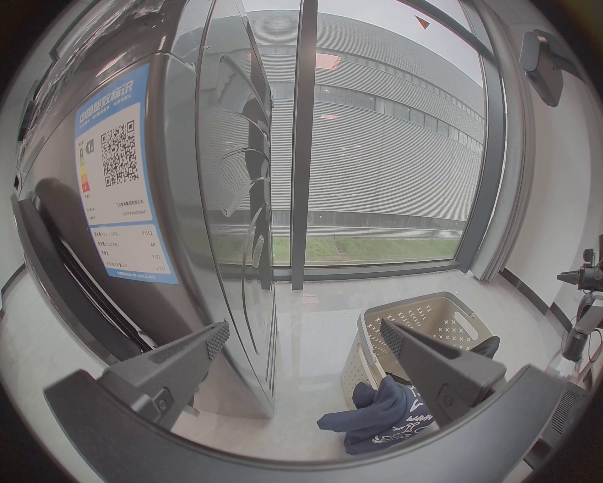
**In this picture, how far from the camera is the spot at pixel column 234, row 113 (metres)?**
0.116 metres.

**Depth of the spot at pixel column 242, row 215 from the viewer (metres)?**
0.174 metres or so.

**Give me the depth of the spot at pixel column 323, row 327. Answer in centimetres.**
Around 70.1 centimetres.

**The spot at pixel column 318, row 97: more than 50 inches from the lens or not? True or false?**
False.

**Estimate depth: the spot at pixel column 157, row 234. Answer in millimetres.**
The depth is 62 millimetres.

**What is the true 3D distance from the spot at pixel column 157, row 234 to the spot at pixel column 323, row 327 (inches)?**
roughly 30.4 inches

